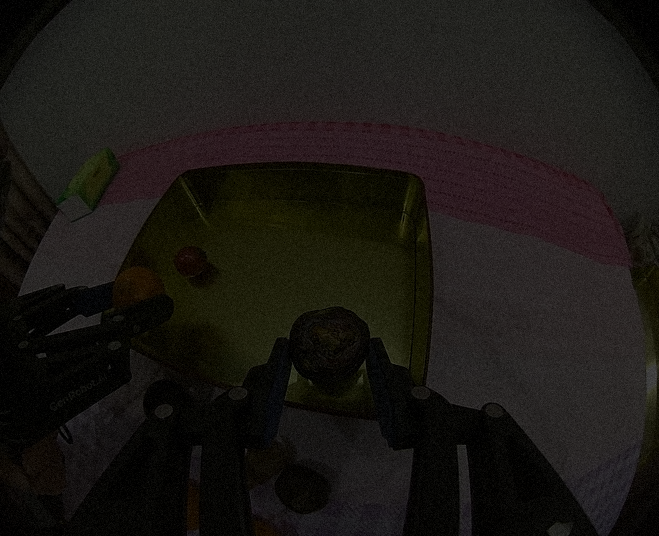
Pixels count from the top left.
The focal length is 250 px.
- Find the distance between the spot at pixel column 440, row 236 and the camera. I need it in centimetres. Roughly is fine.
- Approximately 21 centimeters.
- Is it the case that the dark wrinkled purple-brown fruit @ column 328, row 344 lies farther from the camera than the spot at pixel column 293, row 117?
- No.
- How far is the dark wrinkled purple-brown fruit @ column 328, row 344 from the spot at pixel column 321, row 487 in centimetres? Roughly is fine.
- Approximately 9 centimeters.
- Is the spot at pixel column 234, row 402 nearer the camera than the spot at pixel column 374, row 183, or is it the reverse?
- The spot at pixel column 234, row 402.
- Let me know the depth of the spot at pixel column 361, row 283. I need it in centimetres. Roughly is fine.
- Approximately 19 centimeters.
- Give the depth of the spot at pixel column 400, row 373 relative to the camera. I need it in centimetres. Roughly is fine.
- Approximately 9 centimeters.
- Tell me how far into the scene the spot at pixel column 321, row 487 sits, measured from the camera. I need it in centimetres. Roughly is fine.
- Approximately 11 centimeters.
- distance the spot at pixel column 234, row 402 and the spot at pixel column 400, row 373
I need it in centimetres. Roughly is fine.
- Approximately 6 centimeters.
